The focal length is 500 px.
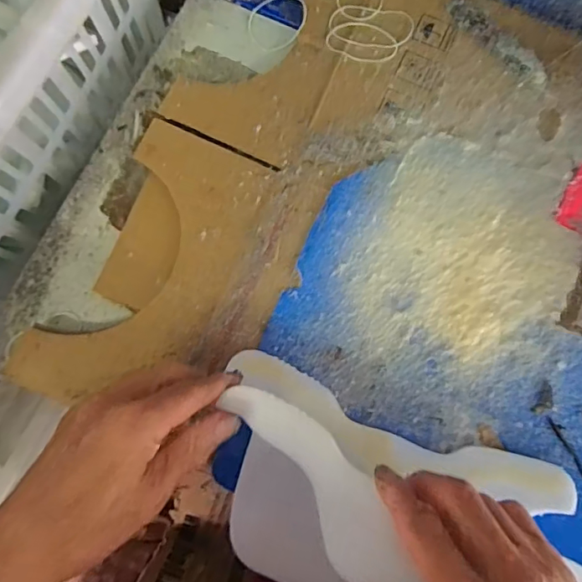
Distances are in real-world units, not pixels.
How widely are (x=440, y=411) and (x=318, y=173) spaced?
218mm

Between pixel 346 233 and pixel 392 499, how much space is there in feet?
0.670

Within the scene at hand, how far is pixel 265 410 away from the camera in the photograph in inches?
13.23

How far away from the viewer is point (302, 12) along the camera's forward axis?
449 mm

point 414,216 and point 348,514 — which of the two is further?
point 414,216

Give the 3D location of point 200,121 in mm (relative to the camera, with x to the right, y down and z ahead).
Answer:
(-81, -154, 436)

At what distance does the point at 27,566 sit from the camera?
262mm

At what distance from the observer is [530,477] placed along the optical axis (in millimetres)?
385

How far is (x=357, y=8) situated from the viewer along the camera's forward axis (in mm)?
443

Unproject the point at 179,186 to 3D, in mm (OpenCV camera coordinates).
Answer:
(-96, -92, 429)

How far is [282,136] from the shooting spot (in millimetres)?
431

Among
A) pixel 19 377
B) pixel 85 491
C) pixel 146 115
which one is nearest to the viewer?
pixel 85 491

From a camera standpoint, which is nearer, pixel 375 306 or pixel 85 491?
pixel 85 491

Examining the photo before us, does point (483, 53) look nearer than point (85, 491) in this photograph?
No

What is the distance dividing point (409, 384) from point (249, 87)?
294mm

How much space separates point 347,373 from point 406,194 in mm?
157

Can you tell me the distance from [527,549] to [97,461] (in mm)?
226

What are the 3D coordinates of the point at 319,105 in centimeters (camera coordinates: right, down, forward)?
(2.6, -17.0, 43.4)

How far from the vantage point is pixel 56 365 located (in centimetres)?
40.8

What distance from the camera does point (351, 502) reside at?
12.50 inches

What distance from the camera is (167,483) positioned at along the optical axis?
0.967 ft

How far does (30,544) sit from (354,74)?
1.335 feet

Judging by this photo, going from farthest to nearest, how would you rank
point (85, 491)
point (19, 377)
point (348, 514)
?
1. point (19, 377)
2. point (348, 514)
3. point (85, 491)
